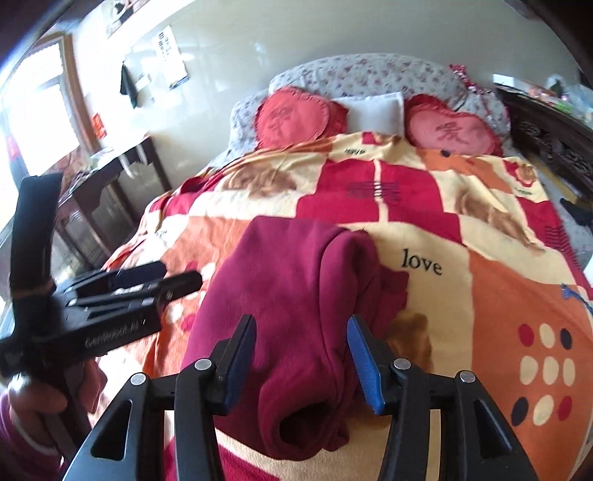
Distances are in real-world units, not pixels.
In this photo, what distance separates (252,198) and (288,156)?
182 millimetres

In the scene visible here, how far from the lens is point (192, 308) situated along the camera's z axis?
30.7cm

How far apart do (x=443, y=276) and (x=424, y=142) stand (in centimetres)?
67.9

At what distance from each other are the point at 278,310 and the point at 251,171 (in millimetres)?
417

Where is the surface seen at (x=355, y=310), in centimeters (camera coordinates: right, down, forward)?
(4.8, 4.0, 18.5)

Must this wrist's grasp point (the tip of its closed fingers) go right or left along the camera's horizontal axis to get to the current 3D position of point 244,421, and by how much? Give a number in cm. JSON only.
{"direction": "left", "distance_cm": 4.0}

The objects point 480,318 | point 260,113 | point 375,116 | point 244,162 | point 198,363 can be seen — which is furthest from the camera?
point 260,113

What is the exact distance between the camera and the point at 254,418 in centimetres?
13.4

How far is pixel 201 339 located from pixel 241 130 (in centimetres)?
102.3

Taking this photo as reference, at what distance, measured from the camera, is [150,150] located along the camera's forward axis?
1.376m

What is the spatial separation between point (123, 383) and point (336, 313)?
0.328 meters

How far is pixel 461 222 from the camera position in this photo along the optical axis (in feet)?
0.905

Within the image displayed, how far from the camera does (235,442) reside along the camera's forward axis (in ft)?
0.558

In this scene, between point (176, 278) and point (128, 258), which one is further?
point (128, 258)

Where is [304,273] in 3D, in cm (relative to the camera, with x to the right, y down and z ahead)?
(0.6, 1.0, 21.3)

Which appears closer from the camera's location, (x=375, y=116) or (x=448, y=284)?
(x=448, y=284)

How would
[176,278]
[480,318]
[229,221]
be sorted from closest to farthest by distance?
[176,278], [480,318], [229,221]

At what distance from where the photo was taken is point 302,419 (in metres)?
0.132

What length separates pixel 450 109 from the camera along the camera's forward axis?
2.047ft

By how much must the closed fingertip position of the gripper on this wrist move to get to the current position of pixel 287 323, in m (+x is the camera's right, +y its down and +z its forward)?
(-0.010, 0.016, 0.062)

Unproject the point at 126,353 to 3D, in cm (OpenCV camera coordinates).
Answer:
(-27.3, 14.5, 26.7)

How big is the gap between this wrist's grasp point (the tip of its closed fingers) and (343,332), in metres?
0.055

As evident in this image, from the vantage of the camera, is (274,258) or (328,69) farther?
(328,69)

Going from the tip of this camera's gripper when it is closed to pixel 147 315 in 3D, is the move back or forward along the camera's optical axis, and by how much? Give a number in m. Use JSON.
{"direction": "back", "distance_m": 0.030}

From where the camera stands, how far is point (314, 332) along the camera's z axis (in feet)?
0.584

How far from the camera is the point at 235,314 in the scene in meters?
0.210

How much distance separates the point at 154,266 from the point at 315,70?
99.5 centimetres
